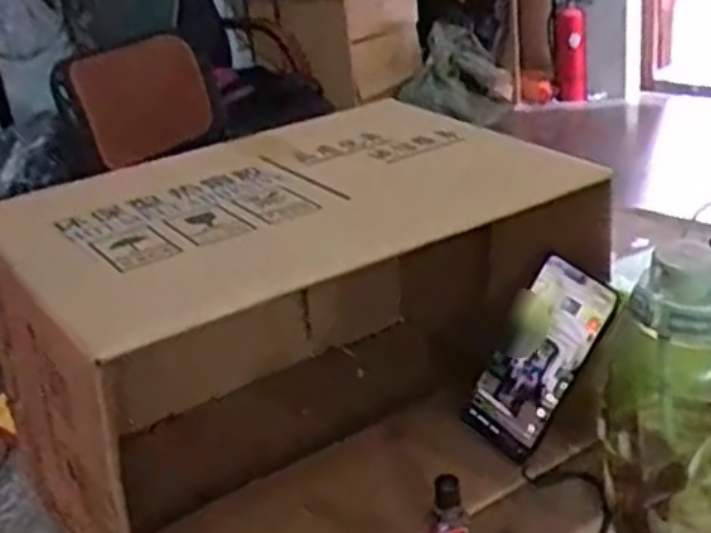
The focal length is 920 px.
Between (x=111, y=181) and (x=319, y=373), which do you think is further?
(x=319, y=373)

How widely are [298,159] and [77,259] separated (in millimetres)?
187

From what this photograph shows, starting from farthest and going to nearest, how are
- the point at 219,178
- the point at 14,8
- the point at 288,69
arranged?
the point at 288,69
the point at 14,8
the point at 219,178

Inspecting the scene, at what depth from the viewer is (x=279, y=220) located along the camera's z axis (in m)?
0.609

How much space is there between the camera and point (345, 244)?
563 mm

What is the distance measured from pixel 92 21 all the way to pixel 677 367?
1.847 meters

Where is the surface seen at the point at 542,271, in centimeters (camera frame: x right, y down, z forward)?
(14.8, 0.4, 72.1)

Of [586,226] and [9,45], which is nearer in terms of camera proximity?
[586,226]

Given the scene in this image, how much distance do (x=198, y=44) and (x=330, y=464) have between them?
2158 mm

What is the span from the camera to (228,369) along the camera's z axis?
870 millimetres

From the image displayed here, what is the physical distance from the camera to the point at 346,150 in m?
0.736

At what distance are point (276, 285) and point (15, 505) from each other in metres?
1.549

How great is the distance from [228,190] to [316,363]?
297 millimetres

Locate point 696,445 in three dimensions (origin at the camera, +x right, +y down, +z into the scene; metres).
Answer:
(0.245, 0.129, 0.648)

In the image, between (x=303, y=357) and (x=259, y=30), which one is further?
(x=259, y=30)

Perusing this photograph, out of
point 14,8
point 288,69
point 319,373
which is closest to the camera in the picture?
point 319,373

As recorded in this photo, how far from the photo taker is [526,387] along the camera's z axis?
0.726 metres

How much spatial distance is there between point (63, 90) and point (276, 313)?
3.796 feet

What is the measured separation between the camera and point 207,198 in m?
0.657

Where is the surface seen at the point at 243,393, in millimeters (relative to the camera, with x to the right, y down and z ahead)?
(-108, 122, 887)

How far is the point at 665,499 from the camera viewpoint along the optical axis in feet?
2.126

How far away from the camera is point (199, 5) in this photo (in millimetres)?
2703

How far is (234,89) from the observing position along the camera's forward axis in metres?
2.471
